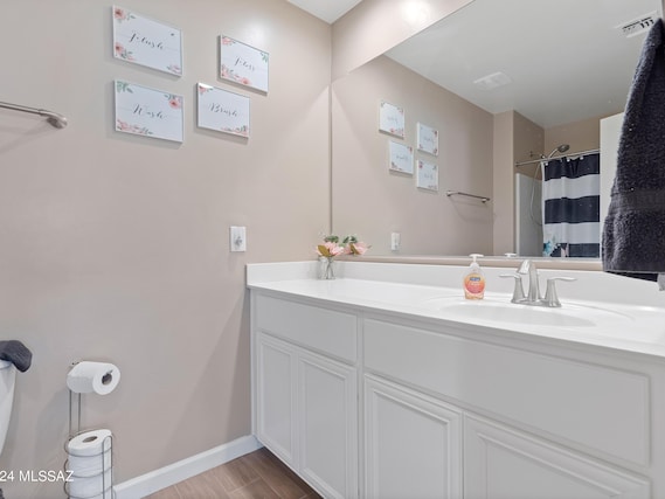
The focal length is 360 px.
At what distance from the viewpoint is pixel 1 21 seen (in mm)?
1176

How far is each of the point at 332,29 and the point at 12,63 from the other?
1.53 m

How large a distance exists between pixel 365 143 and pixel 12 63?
4.70ft

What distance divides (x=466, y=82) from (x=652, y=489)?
4.78 ft

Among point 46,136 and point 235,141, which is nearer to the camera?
point 46,136

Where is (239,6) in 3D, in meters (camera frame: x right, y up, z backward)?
(-0.43, 1.13, -1.69)

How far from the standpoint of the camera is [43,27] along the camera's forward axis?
1.24 meters

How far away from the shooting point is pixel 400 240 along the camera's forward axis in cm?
183

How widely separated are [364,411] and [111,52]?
1549 millimetres

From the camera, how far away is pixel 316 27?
202 cm

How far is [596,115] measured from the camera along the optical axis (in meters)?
1.12

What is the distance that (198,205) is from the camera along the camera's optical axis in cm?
156

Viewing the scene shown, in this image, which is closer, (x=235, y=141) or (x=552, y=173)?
(x=552, y=173)

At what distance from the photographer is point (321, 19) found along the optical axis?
2.04m

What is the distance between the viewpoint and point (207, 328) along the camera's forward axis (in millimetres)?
1602

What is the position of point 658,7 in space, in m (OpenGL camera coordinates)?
(0.94, 0.70, -1.01)

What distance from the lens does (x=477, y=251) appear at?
147cm

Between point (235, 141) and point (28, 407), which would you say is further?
point (235, 141)

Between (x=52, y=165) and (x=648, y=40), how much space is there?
5.40ft

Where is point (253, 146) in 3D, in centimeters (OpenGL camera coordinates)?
(-37, 49, -172)

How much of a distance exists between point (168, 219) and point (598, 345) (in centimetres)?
146
